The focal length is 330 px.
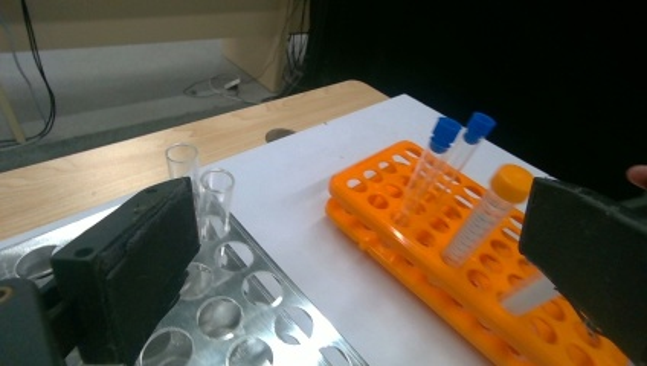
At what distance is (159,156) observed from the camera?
0.35 meters

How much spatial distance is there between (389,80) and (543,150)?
0.59m

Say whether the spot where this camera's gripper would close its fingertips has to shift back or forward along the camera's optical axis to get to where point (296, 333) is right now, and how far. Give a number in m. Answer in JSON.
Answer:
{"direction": "forward", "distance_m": 0.035}

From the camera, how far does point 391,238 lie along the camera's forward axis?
24.4cm

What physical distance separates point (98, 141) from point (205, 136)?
1202 millimetres

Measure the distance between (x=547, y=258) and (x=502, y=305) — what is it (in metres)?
0.15

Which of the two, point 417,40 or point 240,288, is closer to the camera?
point 240,288

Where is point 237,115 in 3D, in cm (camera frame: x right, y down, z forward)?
(-11.5, -9.1, 44.3)

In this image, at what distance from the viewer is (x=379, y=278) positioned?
10.49 inches

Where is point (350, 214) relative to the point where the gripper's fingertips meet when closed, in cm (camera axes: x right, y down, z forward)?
(1.3, 2.5, 17.1)

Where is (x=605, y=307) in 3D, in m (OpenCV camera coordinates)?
(0.059, 0.026, 0.069)

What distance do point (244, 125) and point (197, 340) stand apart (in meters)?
0.33

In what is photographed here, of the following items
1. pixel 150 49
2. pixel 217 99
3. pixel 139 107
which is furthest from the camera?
pixel 150 49

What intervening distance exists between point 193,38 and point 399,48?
877 millimetres

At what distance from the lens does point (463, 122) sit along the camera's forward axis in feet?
3.64

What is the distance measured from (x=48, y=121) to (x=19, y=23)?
387 mm

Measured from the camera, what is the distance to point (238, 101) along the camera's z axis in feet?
5.64

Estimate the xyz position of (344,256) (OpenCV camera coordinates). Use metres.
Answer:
(0.017, 0.061, 0.276)

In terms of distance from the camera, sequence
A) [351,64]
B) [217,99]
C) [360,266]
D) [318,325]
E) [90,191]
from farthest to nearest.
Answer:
[217,99] → [351,64] → [90,191] → [360,266] → [318,325]

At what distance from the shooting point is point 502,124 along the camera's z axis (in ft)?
3.33

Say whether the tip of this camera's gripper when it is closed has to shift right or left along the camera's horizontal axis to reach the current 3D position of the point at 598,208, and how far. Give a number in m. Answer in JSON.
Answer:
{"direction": "right", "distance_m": 0.048}

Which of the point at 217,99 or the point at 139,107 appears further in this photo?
the point at 217,99

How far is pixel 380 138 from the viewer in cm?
42.9

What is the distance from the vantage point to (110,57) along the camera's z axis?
1.82 m

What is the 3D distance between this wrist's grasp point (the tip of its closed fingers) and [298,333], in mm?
77

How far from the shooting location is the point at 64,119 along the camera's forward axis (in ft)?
4.49

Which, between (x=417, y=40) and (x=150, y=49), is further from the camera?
(x=150, y=49)
